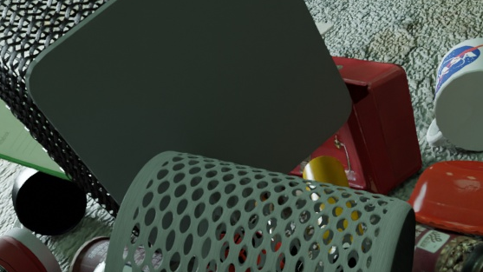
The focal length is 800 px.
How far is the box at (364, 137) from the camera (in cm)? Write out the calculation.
Edges: (366, 60), (366, 190)
True size: about 13.8 cm
Size in the image = 190 - 60 = 130 px
Depth = focal length * true size / size in the image = 800 * 13.8 / 130 = 84.9 cm
